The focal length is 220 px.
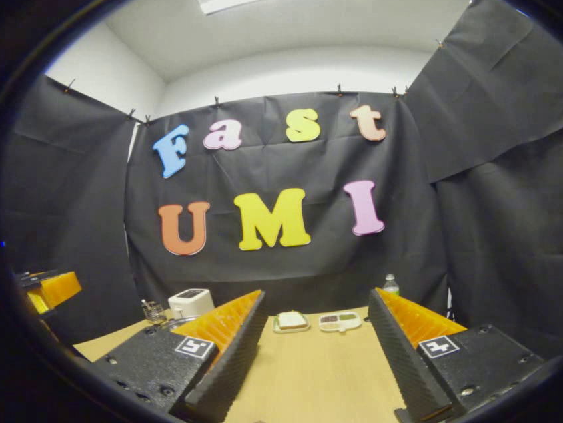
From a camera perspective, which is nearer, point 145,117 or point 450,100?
point 450,100

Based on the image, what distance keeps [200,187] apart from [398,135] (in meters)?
1.208

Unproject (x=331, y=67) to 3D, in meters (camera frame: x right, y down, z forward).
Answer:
(0.446, -1.718, 1.726)

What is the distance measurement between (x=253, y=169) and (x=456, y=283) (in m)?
1.294

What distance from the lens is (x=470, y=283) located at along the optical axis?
647mm

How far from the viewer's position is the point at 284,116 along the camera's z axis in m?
1.217

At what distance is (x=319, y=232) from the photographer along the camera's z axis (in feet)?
3.467

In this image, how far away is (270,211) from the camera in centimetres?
110.0

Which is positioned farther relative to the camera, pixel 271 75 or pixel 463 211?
pixel 271 75

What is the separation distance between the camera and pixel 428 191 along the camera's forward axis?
3.193 feet

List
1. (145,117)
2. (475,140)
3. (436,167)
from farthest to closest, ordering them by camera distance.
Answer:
(145,117), (436,167), (475,140)

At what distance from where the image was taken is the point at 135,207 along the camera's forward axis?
1.115 m

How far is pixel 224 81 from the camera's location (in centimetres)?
181.2

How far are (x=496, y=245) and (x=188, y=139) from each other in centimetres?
172.0

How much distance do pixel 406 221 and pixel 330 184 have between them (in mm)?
471

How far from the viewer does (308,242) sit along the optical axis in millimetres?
1052

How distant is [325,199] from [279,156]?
372 millimetres

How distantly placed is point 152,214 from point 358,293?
4.093ft

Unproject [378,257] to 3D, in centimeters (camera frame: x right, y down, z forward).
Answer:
(48.5, 26.9, 99.4)

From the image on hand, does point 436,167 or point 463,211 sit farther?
point 436,167

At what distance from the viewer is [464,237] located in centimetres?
72.3

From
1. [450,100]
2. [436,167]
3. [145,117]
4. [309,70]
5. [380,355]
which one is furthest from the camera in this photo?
[309,70]

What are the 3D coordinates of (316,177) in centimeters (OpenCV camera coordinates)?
(18.0, -20.2, 111.2)
